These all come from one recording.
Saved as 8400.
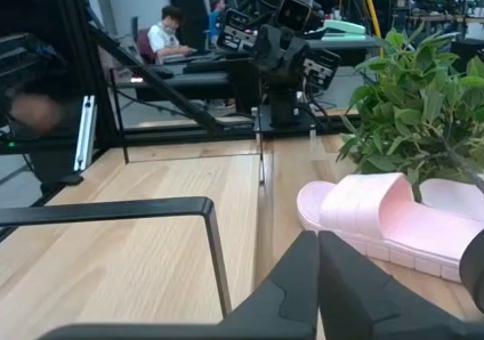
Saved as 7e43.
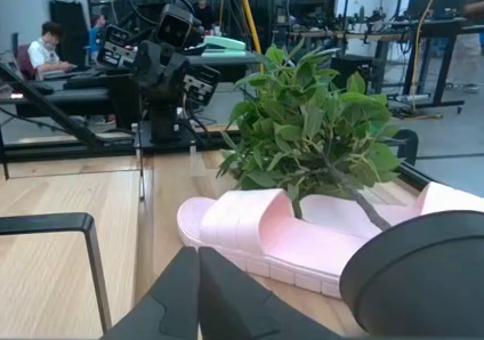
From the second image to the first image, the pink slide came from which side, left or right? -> left
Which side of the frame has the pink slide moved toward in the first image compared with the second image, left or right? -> right
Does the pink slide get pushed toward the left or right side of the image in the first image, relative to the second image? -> right
